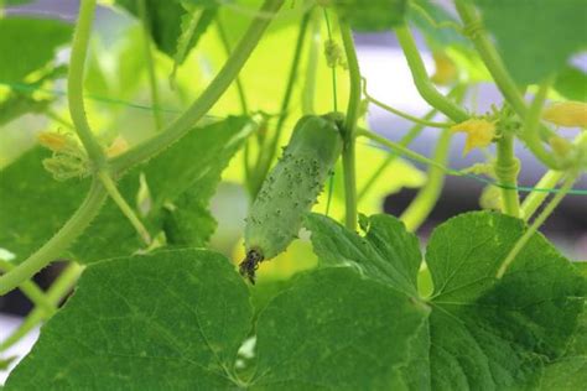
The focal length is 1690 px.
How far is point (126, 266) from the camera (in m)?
0.861
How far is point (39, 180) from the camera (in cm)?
108.1
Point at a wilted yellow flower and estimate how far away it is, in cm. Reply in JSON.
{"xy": [476, 133], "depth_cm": 84.4}
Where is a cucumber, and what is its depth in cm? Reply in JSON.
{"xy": [291, 188], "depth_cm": 88.6}
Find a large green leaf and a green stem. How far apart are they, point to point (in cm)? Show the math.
Large green leaf: at (170, 193), depth ~ 105.4 cm
Green stem: at (351, 128), depth ~ 92.5 cm
Offset in the image plane ~ 11.4 cm
Depth offset = 105.4 - 92.5 = 12.9 cm
Straight-line distance = sqrt(offset in the image plane**2 + depth offset**2) = sqrt(11.4**2 + 12.9**2) = 17.2 cm
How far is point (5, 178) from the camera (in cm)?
108.5
